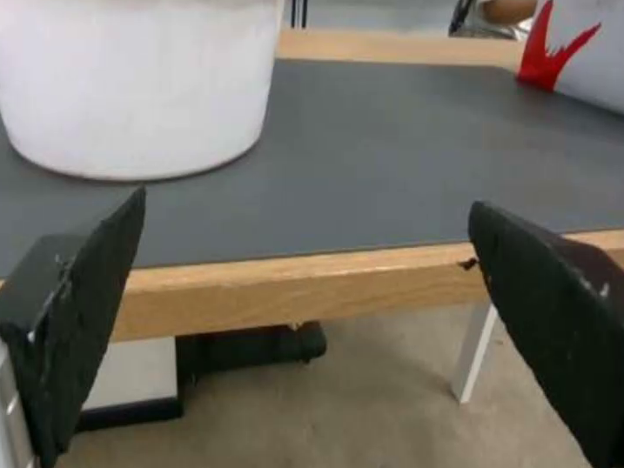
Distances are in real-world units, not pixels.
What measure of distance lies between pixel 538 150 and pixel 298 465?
85.6 centimetres

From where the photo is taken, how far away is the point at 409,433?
117.9 centimetres

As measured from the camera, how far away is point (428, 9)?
10.549 feet

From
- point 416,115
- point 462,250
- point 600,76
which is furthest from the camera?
point 600,76

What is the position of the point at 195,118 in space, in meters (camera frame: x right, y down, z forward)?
(-0.073, -0.055, 0.258)

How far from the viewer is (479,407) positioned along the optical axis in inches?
50.56

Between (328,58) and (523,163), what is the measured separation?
0.320m

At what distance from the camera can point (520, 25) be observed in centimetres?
197.6

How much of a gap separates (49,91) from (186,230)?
10.0 cm

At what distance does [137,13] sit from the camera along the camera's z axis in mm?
211

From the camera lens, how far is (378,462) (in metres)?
1.098

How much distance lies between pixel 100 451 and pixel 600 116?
1.103 m

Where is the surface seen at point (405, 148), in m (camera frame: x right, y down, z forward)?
(0.078, -0.055, 0.366)

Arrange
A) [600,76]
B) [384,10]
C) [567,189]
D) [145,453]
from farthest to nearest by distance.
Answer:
[384,10] > [145,453] > [600,76] > [567,189]

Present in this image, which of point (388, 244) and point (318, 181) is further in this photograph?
point (318, 181)

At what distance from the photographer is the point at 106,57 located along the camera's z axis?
0.218 metres

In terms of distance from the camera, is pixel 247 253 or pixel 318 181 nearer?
pixel 247 253

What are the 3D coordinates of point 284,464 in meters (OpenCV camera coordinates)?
(-0.071, 0.428, 1.057)

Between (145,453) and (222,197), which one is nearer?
(222,197)

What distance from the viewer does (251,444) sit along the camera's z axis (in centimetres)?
107.7

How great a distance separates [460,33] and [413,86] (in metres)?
1.949

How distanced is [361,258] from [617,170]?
27.5cm

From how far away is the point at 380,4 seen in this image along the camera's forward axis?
3.087m
